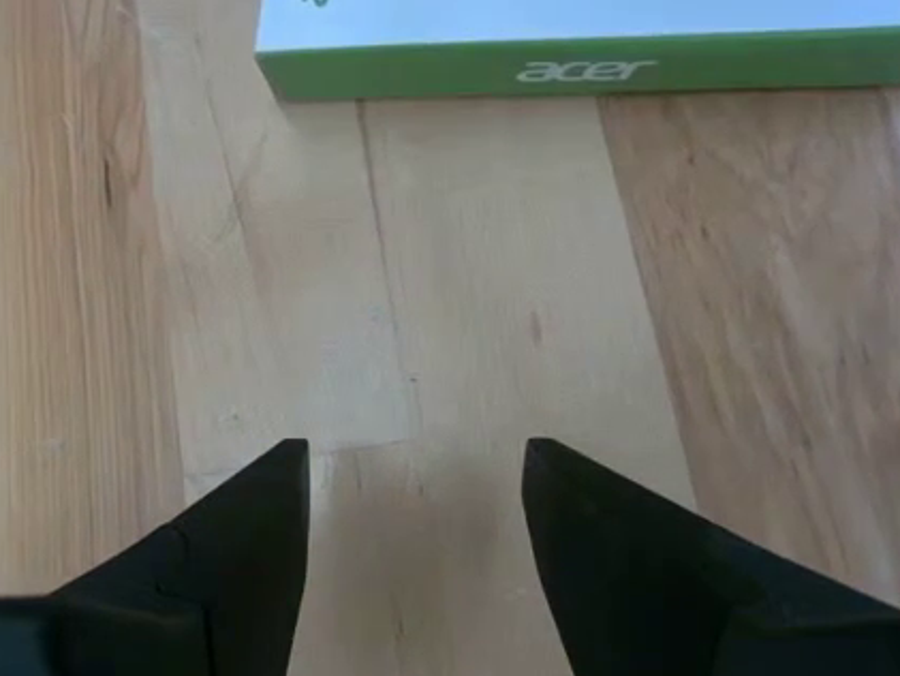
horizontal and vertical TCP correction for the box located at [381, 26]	left 0.3 inches, then up 2.7 inches
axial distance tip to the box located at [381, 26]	1.6 inches
